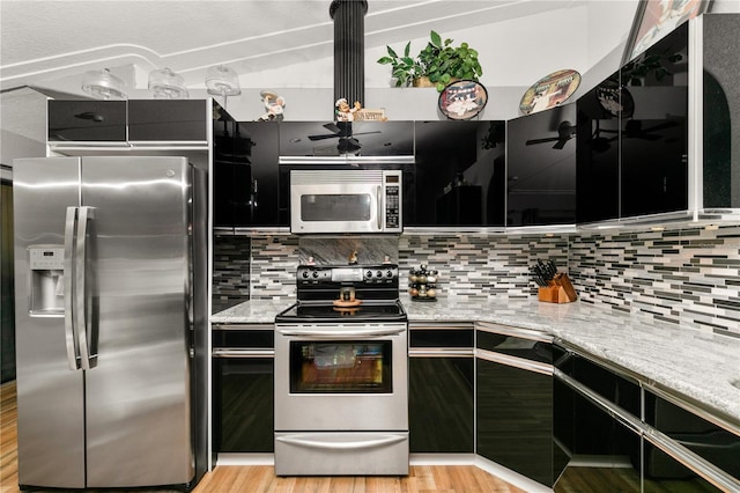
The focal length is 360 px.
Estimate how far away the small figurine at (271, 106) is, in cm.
254.6
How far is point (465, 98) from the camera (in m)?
2.461
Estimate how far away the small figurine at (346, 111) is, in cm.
243.4
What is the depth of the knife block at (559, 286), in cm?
247.7
